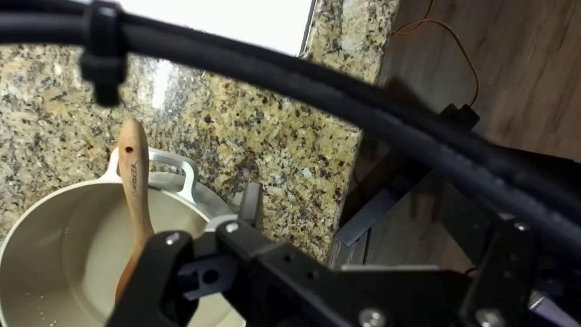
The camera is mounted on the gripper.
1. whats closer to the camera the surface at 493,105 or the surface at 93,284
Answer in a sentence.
Of the surface at 493,105 and the surface at 93,284, the lower depth value goes to the surface at 93,284.
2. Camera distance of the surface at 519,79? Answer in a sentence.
In this image, the depth of the surface at 519,79 is roughly 1.24 m.
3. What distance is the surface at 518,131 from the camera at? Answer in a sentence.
The z-distance from the camera to the surface at 518,131 is 1.27 m.
